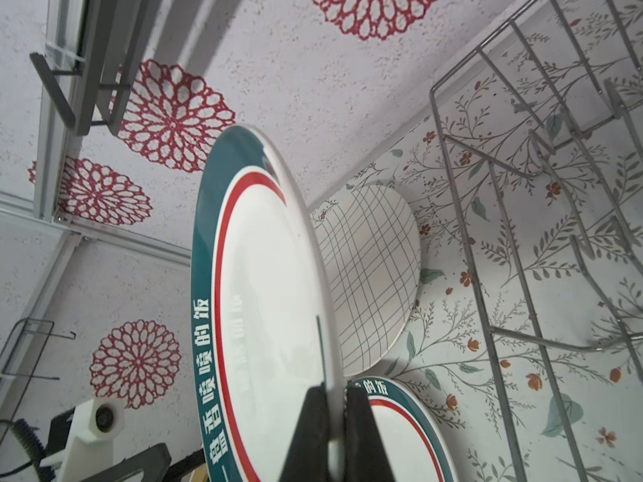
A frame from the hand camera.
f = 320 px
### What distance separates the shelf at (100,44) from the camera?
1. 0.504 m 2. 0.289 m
2

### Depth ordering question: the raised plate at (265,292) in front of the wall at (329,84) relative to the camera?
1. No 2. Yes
2

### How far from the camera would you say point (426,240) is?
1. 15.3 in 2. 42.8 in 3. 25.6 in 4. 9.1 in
1

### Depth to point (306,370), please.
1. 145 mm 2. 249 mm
1

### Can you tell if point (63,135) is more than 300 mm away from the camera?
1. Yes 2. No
1

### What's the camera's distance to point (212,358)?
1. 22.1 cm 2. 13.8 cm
1

